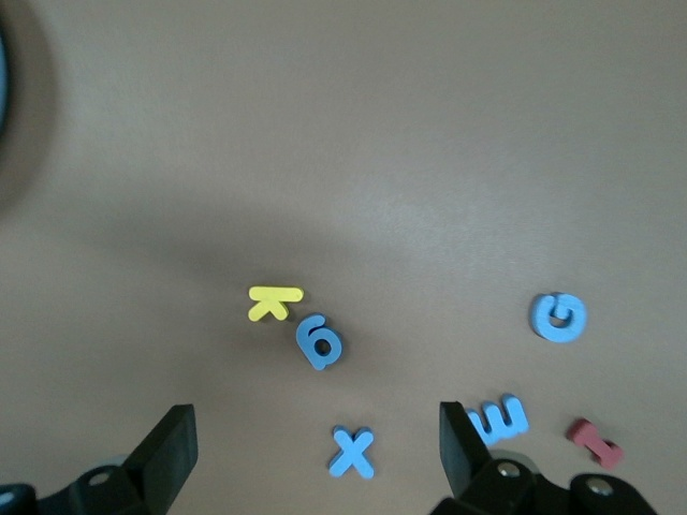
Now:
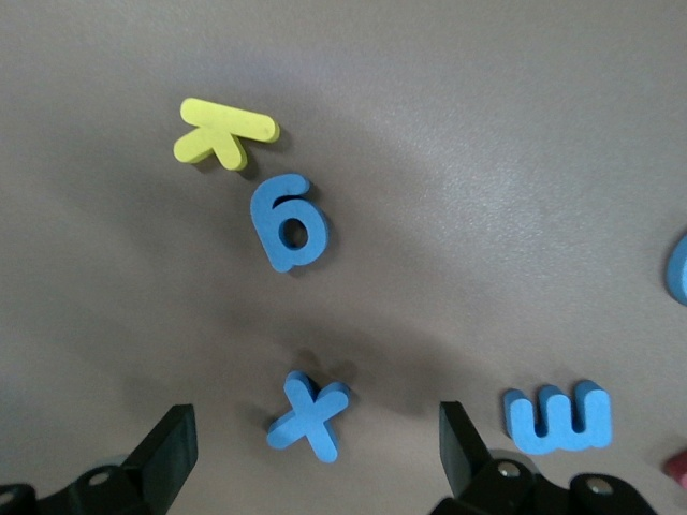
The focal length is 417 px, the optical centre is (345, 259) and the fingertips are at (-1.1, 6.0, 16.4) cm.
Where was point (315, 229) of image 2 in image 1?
[334, 342]
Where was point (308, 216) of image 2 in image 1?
[329, 336]
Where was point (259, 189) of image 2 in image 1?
[299, 326]
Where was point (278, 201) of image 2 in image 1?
[311, 331]
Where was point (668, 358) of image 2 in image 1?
[547, 370]
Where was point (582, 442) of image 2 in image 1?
[512, 431]
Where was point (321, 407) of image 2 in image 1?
[358, 444]
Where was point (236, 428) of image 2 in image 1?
[308, 470]
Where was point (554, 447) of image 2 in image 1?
[498, 438]
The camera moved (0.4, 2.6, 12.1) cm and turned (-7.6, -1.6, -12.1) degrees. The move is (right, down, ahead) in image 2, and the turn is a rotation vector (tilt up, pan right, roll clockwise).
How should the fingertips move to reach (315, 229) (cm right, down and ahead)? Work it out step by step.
In image 1: (334, 342)
Lens distortion: small
Corrected for the turn = (334, 342) rotated by (7.6, 1.6, 12.1) degrees = (335, 283)
Parallax in y = 283 - 229 = 54 px
Pixels from centre = 283 - 259 = 24 px
Depth = (focal length * move down - pixels from centre * move ahead) / parallax = (417 * 2.6 - 24 * 12.1) / 54 = (1084.2 - 290.4) / 54 = 793.8 / 54 = 14.7 cm
Right of the camera = (x - centre x) * depth / focal length = (315 - 345) * 14.7 / 417 = -1.1 cm
Down from the camera = (y - centre y) * depth / focal length = (229 - 259) * 14.7 / 417 = -1.1 cm
Offset = (right, down, depth) - fingertips = (-1.1, -1.1, 14.7) - (-1.1, 6.0, 16.4) = (0.0, -7.1, -1.7) cm
Between the fingers? no
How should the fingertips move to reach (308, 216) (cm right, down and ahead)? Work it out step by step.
In image 1: (329, 336)
Lens distortion: small
Corrected for the turn = (329, 336) rotated by (7.6, 1.6, 12.1) degrees = (331, 276)
Parallax in y = 276 - 216 = 60 px
Pixels from centre = 276 - 259 = 17 px
Depth = (focal length * move down - pixels from centre * move ahead) / parallax = (417 * 2.6 - 17 * 12.1) / 60 = (1084.2 - 205.7) / 60 = 878.5 / 60 = 14.6 cm
Right of the camera = (x - centre x) * depth / focal length = (308 - 345) * 14.6 / 417 = -1.3 cm
Down from the camera = (y - centre y) * depth / focal length = (216 - 259) * 14.6 / 417 = -1.5 cm
Offset = (right, down, depth) - fingertips = (-1.3, -1.5, 14.6) - (-1.1, 6.0, 16.4) = (-0.2, -7.5, -1.8) cm
Between the fingers? no
